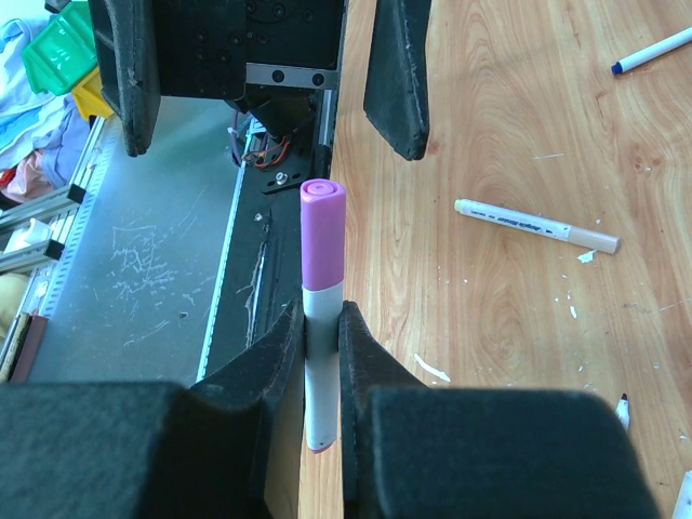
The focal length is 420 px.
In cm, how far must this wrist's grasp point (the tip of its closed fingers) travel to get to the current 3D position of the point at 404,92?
8.4

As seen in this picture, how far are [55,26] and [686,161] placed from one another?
2.912 ft

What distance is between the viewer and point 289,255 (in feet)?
1.433

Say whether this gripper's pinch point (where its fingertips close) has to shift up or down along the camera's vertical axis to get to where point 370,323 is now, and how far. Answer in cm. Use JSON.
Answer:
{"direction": "down", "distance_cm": 3.7}

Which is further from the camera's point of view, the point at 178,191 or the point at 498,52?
the point at 178,191

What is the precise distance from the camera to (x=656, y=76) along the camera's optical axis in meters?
0.324

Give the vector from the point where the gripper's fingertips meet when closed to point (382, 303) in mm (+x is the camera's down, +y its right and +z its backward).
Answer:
(20, 40, -212)

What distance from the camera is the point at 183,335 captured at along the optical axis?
46.5cm

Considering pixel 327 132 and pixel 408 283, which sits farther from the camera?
pixel 327 132

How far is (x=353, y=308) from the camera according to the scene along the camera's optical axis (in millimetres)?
134

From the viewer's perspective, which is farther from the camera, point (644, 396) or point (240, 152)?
point (240, 152)

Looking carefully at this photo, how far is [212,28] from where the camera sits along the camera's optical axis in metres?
0.180

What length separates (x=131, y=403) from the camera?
0.107 ft

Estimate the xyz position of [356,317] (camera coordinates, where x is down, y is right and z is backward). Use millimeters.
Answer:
(18, 4, -126)

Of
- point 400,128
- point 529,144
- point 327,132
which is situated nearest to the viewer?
point 400,128

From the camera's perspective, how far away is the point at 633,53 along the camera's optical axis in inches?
13.48

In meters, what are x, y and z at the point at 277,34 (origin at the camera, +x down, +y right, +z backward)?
(-0.106, -0.031, -0.199)

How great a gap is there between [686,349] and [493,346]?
0.110 m

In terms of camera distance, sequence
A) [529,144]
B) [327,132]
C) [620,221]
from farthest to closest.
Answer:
[327,132] > [529,144] > [620,221]

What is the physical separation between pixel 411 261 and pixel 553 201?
12.0 centimetres

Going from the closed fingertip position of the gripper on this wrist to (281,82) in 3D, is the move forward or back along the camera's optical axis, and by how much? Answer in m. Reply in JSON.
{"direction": "forward", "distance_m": 0.054}

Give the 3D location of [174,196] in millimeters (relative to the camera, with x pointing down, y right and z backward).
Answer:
(-86, -238, -593)

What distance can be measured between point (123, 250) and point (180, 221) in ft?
0.366

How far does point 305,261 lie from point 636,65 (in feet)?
1.183

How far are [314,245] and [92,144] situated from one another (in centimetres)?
89.4

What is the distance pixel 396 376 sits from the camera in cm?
8.2

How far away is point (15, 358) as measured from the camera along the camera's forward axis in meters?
0.580
